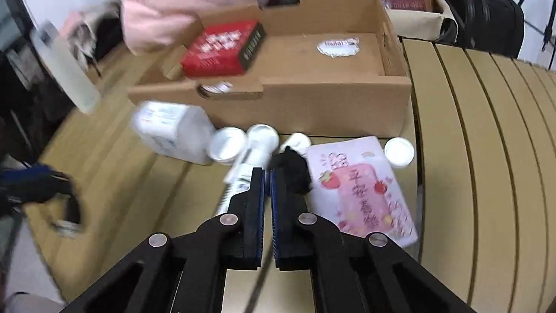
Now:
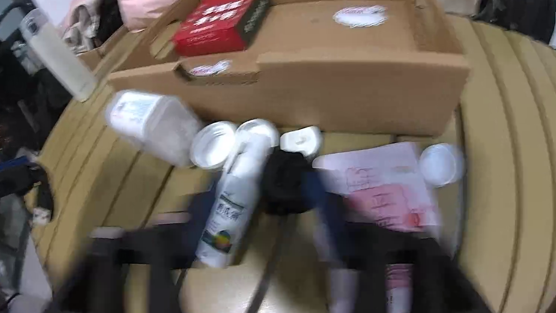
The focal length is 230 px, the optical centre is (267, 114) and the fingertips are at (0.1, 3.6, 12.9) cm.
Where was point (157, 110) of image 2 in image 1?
[186, 115]
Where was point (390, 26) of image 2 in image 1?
[364, 55]
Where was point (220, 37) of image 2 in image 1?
[224, 62]
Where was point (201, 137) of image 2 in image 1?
[215, 139]
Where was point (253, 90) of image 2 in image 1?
[258, 104]
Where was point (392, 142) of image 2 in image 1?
[364, 138]
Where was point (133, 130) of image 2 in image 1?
[165, 132]
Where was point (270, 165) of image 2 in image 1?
[277, 157]
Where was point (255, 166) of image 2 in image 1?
[264, 157]
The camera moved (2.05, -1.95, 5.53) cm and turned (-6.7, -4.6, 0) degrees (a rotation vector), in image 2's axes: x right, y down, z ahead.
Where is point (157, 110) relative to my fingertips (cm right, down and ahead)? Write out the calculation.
Match in image 1: (186, 115)
Lens distortion: too large to triangulate
Estimated depth ≈ 15.0 cm
Right of the camera ≈ -7.8 cm
Down from the camera ≈ -0.3 cm
Offset = (right, down, depth) − fingertips = (-7.8, -0.3, 15.0) − (0.1, 3.6, 12.9) = (-7.9, -3.9, 2.1) cm
Between the fingers? no
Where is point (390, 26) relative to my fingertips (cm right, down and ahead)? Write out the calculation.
Match in image 1: (364, 55)
Lens distortion: too large to triangulate
Estimated depth ≈ 21.1 cm
Right of the camera ≈ 13.4 cm
Down from the camera ≈ -9.5 cm
Offset = (right, down, depth) − fingertips = (13.4, -9.5, 21.1) − (0.1, 3.6, 12.9) = (13.3, -13.1, 8.2) cm
Between the fingers? no
